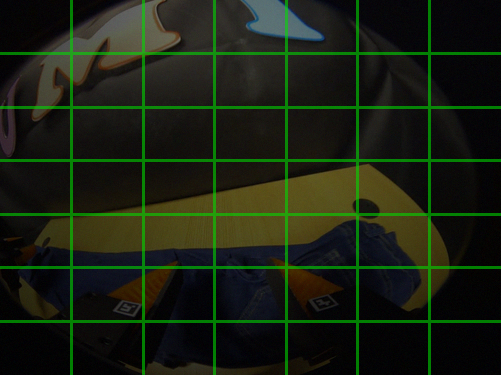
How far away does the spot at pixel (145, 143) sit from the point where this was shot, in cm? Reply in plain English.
The z-distance from the camera to the spot at pixel (145, 143) is 24.2 centimetres.
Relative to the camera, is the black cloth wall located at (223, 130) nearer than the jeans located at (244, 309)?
no
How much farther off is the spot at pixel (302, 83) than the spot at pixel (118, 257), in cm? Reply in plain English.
Behind the spot at pixel (118, 257), at a greater camera distance, sits the spot at pixel (302, 83), by 6.3 centimetres.
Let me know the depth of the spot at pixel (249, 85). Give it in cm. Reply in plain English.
The depth of the spot at pixel (249, 85) is 23.4 centimetres.
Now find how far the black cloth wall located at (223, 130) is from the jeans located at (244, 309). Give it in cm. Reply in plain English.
A string stretched from the jeans located at (244, 309) to the black cloth wall located at (223, 130) would measure 29.5 centimetres.
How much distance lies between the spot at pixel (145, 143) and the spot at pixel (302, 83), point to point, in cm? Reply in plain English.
The spot at pixel (145, 143) and the spot at pixel (302, 83) sit about 31.6 centimetres from each other.
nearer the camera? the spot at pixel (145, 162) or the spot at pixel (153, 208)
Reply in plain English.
Looking at the spot at pixel (145, 162) and the spot at pixel (153, 208), what sits nearer the lens is the spot at pixel (145, 162).
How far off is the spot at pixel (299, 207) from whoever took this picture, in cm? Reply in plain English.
The z-distance from the camera to the spot at pixel (299, 207) is 28.8 centimetres.
